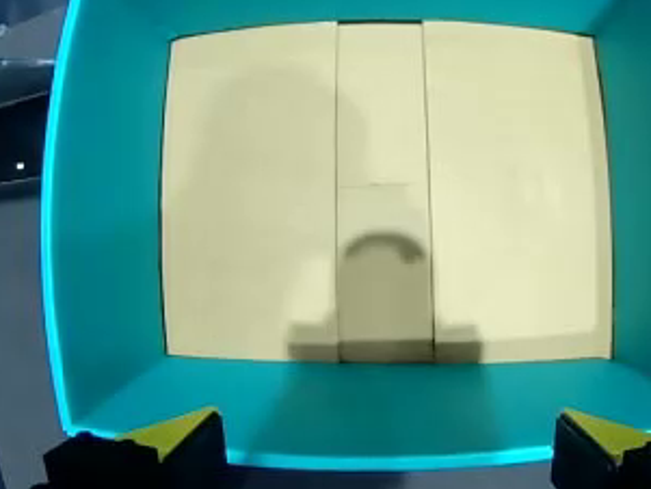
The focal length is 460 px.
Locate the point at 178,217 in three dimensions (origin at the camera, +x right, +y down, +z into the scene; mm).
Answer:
(-118, -22, 354)

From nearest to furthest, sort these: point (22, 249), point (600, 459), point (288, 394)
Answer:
1. point (600, 459)
2. point (288, 394)
3. point (22, 249)

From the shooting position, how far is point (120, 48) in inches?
11.14

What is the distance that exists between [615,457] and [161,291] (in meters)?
0.345

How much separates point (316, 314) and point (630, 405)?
0.732 ft

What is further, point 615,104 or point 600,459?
point 615,104

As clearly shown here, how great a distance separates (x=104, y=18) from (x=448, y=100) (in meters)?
0.256

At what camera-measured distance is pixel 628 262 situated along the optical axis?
0.277 meters

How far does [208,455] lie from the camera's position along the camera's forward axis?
0.098m

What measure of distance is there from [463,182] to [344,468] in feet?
0.708

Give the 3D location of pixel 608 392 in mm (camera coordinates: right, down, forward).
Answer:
(171, 93, 232)

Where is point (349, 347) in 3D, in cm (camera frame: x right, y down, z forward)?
(1.6, 7.5, 33.2)

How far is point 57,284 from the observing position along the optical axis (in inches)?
8.99

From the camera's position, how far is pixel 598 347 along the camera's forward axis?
0.303 m

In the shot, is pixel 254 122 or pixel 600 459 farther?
pixel 254 122

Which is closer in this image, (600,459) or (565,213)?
(600,459)

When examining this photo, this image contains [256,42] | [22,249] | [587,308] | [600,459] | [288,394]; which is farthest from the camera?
[22,249]

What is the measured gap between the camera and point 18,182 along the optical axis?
0.388 metres

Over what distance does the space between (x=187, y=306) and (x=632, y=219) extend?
1.122 feet

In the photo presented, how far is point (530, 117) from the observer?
1.027 feet

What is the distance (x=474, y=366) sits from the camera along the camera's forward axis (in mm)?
308

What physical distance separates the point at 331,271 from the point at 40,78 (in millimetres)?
348

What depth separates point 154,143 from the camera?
34.7 cm
